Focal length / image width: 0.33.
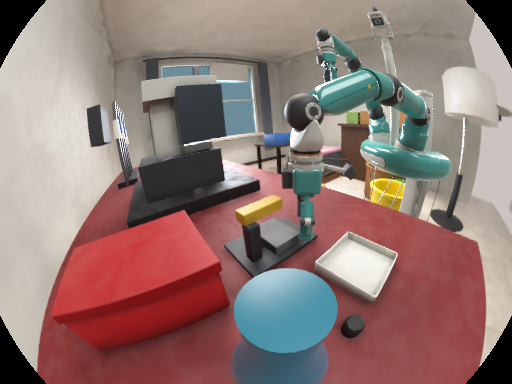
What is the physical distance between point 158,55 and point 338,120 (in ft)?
14.208

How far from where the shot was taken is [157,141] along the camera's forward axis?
0.540m

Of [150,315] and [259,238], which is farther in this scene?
[259,238]

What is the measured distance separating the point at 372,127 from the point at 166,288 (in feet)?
3.558

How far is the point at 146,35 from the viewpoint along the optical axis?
159.2 centimetres

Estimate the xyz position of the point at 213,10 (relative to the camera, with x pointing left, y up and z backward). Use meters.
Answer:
(0.638, 2.723, -1.464)

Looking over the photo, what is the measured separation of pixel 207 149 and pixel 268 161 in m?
4.266

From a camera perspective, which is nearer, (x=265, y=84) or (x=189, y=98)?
(x=189, y=98)

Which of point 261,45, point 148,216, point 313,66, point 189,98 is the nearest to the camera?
point 148,216

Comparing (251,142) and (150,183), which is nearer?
(150,183)

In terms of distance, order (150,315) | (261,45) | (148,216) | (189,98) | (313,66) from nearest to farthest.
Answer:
(150,315) < (148,216) < (189,98) < (261,45) < (313,66)

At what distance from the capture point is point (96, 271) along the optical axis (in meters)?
0.149

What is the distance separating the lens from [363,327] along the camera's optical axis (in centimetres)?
14.3

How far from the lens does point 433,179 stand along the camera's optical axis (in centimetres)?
44.5

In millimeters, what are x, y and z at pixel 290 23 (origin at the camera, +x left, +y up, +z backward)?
(-624, 3046, -1978)

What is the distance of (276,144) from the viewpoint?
9.336 ft

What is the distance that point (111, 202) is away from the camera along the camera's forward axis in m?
0.703

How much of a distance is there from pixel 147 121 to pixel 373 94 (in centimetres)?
379.3

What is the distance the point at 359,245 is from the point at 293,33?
12.923 feet

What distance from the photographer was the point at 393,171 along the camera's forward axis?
1.829 ft

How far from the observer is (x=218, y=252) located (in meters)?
0.356

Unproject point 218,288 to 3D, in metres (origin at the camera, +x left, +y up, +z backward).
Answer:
(0.050, -0.130, -0.201)

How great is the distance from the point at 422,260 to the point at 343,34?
4081 millimetres
